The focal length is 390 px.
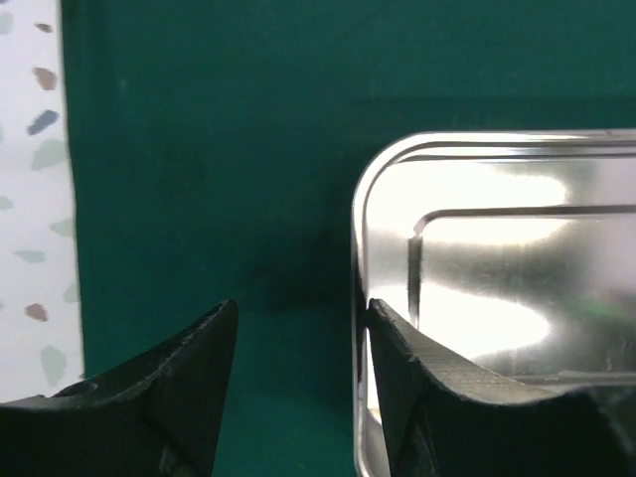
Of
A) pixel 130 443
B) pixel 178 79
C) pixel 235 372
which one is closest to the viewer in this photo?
pixel 130 443

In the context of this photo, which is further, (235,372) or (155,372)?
(235,372)

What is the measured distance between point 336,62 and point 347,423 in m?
0.18

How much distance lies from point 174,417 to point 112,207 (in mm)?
137

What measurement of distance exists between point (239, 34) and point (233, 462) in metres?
0.22

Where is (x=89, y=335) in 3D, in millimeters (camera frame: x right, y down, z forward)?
(-120, 48, 196)

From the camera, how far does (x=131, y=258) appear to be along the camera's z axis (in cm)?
19.1

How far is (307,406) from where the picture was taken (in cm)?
20.5

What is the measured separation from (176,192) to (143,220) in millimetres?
21

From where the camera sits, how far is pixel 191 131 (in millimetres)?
182

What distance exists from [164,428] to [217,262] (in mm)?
119

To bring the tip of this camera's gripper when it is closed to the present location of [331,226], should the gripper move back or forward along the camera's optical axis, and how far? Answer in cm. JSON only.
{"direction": "forward", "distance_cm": 4.3}

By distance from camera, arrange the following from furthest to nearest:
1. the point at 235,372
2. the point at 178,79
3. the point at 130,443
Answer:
1. the point at 235,372
2. the point at 178,79
3. the point at 130,443

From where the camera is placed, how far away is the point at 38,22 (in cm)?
17.4

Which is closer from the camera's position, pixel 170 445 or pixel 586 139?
pixel 170 445

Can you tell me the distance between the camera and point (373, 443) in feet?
0.66

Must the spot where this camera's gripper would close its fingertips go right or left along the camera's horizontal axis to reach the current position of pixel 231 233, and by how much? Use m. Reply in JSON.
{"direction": "left", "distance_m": 0.038}

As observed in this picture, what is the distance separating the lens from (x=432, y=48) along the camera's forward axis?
17.9 centimetres

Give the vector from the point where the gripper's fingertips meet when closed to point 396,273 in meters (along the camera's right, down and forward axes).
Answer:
(0.043, -0.009, 0.039)

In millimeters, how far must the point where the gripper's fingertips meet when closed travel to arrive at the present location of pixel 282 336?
57

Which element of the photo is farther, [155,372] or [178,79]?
[178,79]

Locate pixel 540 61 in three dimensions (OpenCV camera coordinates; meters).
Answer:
(0.102, -0.086, 0.181)

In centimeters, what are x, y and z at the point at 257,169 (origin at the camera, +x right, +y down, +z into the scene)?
(-3.2, -3.5, 18.6)

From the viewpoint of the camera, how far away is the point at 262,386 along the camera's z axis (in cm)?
20.2

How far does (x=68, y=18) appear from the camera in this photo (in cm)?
17.4

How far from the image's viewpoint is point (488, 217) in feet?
0.60

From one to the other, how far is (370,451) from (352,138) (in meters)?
0.16
